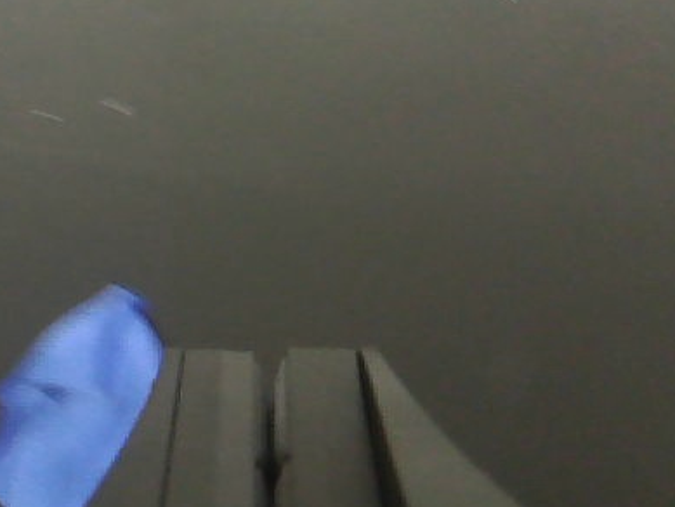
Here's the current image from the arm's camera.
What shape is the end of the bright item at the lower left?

It narrows to a rounded tip at the top.

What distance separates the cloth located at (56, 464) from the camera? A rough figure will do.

385 mm.

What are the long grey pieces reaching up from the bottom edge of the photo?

They look like the jaws of the gripper that the camera is mounted on.

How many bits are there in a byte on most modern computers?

Eight bits

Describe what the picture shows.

A dim, slightly blurry view shows grey gripper jaws at the bottom, a blue fabric-like item at the lower left, and a plain dark grey-brown surface with a few faint light marks.

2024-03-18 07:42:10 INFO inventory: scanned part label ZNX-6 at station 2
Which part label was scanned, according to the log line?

ZNX-6

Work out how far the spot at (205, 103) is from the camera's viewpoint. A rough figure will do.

547 mm.

